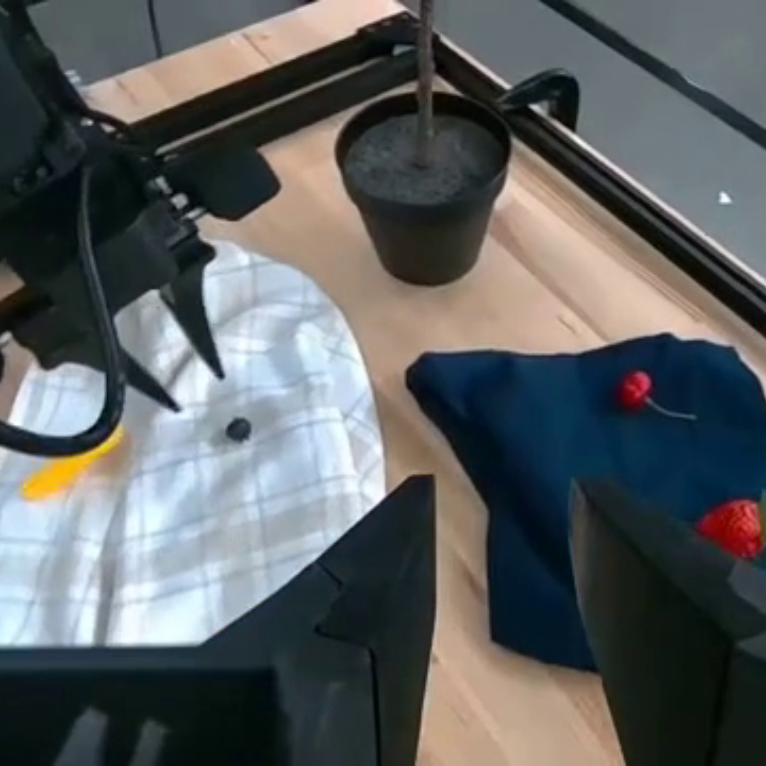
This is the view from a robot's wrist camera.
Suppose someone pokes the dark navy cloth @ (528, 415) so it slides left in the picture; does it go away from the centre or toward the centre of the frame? toward the centre
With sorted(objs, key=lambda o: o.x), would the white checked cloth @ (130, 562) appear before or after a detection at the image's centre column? before
